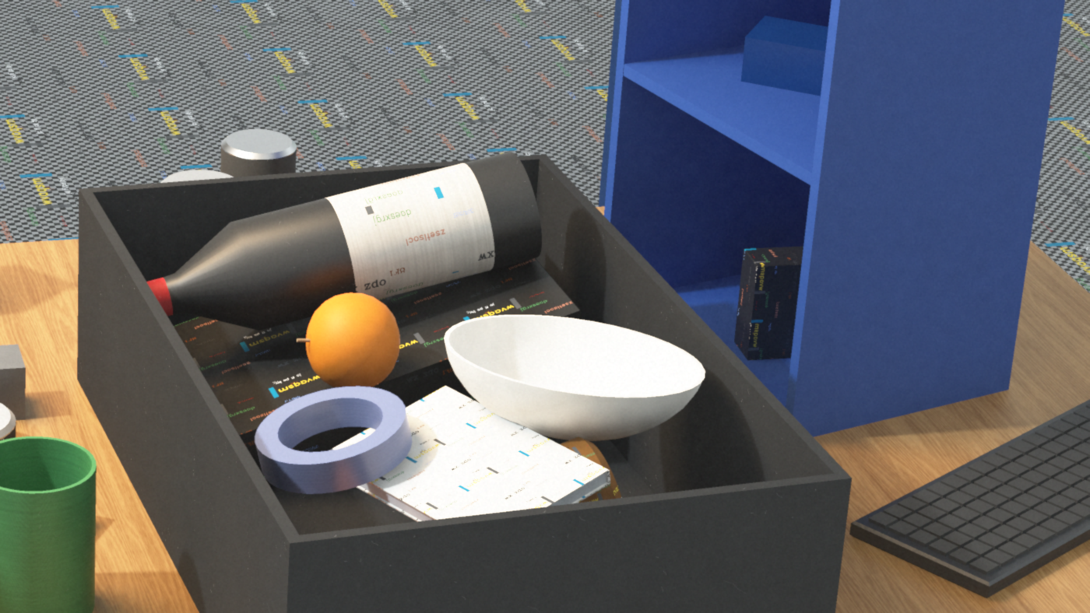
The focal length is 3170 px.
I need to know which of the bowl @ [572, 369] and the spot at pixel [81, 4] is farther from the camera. My answer is the spot at pixel [81, 4].
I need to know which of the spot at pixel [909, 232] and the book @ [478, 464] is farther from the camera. My answer is the spot at pixel [909, 232].
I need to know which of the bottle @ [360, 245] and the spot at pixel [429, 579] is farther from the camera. My answer is the bottle @ [360, 245].
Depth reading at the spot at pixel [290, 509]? Roughly 7.9ft from the viewpoint.
